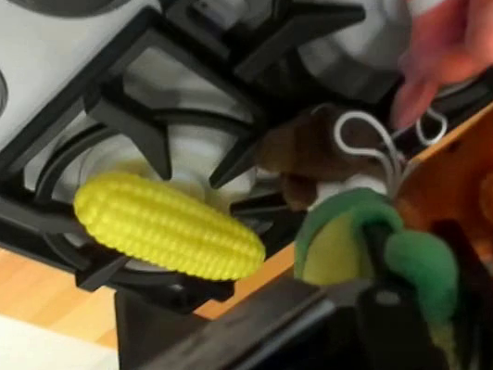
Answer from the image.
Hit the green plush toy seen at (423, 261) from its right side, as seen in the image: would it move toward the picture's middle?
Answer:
yes
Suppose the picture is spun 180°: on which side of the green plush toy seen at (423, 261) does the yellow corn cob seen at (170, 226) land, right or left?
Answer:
right
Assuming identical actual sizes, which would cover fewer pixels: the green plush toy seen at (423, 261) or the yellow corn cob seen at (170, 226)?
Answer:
the yellow corn cob
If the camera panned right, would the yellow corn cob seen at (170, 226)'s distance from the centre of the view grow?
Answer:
yes
